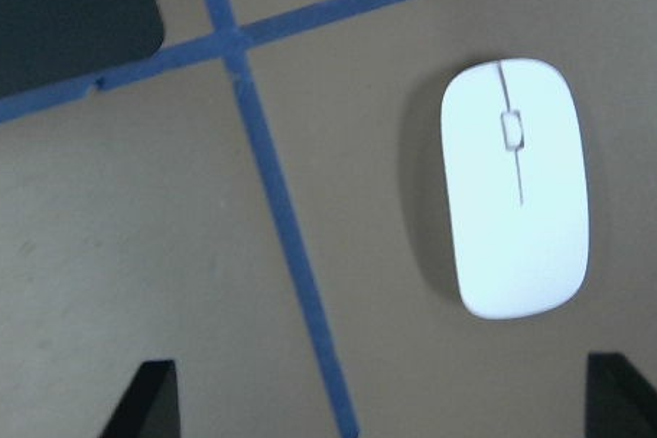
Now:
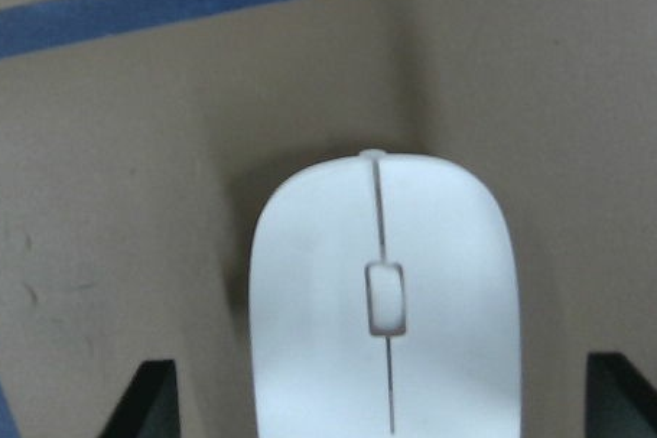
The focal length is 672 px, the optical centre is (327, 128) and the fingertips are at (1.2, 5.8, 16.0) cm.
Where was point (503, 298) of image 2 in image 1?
[571, 126]
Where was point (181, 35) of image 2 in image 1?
[393, 11]
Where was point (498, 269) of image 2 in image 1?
[568, 111]
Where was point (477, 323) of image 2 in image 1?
[560, 140]
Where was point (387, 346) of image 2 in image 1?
[515, 155]
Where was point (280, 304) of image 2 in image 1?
[457, 137]
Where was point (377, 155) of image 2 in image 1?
[498, 60]
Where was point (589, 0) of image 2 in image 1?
out of view
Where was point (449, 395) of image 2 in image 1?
[549, 180]
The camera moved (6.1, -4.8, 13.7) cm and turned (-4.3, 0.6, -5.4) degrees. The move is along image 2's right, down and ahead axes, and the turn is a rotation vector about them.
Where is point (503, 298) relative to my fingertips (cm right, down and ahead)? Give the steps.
In image 1: (571, 126)
Lens distortion: small
With the camera's turn undone = (571, 126) rotated by (4.3, -0.6, 5.4) degrees = (565, 98)
Disparity in y = 98 - 298 = -200 px
Pixels from centre = 98 - 128 = -30 px
Depth = (focal length * move down - pixels from centre * move ahead) / disparity = (672 * (-4.8) - (-30) * 13.7) / (-200) = (-3225.6 - (-411)) / (-200) = -2814.6 / (-200) = 14.1 cm
Right of the camera = (x - centre x) * depth / focal length = (503 - 327) * 14.1 / 672 = 3.7 cm
Down from the camera = (y - centre y) * depth / focal length = (298 - 128) * 14.1 / 672 = 3.6 cm
From the fingertips = (right, down, depth) - fingertips = (3.7, 3.6, 14.1) - (1.2, 5.8, 16.0) = (2.5, -2.2, -1.9) cm
Would the fingertips close on that exact spot? no
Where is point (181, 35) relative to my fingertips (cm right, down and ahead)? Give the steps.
In image 1: (393, 11)
Lens distortion: small
With the camera's turn undone = (393, 11) rotated by (4.3, -0.6, 5.4) degrees = (400, -35)
Disparity in x = 400 - 181 = 219 px
Pixels from centre = 400 - 327 = 73 px
Depth = (focal length * move right - pixels from centre * move ahead) / disparity = (672 * 6.1 - 73 * 13.7) / 219 = (4099.2 - 1000.1) / 219 = 3099.1 / 219 = 14.2 cm
Right of the camera = (x - centre x) * depth / focal length = (181 - 327) * 14.2 / 672 = -3.1 cm
Down from the camera = (y - centre y) * depth / focal length = (35 - 128) * 14.2 / 672 = -2.0 cm
From the fingertips = (right, down, depth) - fingertips = (-3.1, -2.0, 14.2) - (1.2, 5.8, 16.0) = (-4.3, -7.8, -1.8) cm
Would the fingertips close on that exact spot? no
